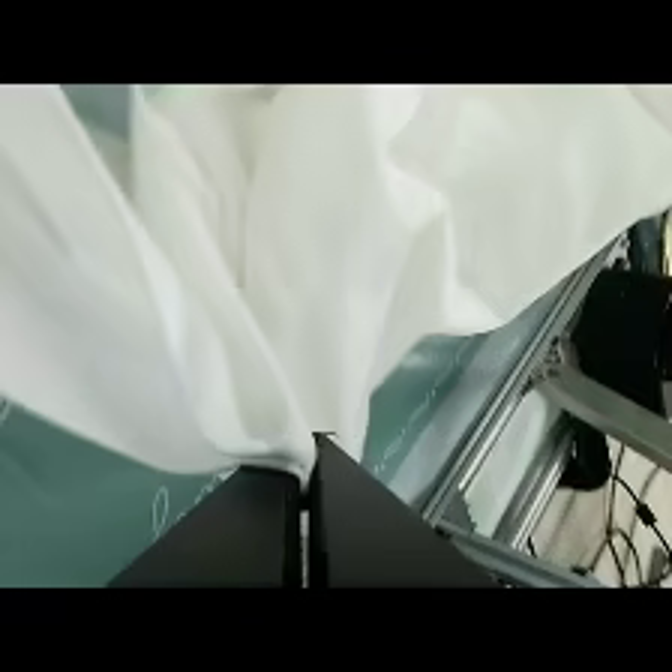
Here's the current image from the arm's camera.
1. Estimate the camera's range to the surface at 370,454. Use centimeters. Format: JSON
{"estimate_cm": 48}
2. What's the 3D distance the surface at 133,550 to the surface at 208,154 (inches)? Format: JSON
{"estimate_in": 8}
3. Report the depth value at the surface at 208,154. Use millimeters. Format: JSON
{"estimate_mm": 307}
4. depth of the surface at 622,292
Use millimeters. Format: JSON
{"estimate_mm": 637}
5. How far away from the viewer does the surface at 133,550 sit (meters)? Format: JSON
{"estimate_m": 0.35}
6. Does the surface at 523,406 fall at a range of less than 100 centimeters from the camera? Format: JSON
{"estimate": true}
